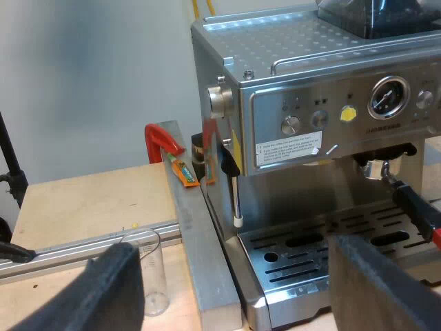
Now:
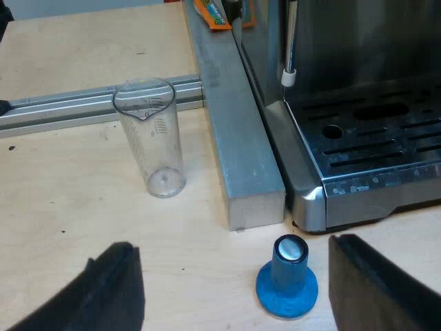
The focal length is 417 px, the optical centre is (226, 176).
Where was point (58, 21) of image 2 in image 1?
[67, 183]
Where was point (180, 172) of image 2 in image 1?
[165, 295]
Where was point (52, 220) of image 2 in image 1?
out of view
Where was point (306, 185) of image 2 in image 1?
[254, 297]
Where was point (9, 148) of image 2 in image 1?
[34, 286]
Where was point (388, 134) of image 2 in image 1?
[308, 256]
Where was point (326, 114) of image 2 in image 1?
[267, 244]
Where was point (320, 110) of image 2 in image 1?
[263, 242]
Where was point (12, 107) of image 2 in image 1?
[37, 254]
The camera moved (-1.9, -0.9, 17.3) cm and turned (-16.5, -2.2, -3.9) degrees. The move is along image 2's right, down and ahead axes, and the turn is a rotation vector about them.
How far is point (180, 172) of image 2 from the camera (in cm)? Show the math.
Same point in image 1: (165, 295)
Lens distortion: small
Without the rotation = (165, 295) rotated by (16.5, 2.2, 3.9) degrees = (180, 168)
Parallax in y = 168 - 172 = -4 px, too small to triangulate
Estimated depth ~ 40.9 cm
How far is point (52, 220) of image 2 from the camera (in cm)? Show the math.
Same point in image 1: out of view, so can't triangulate
Estimated depth ~ 40.7 cm
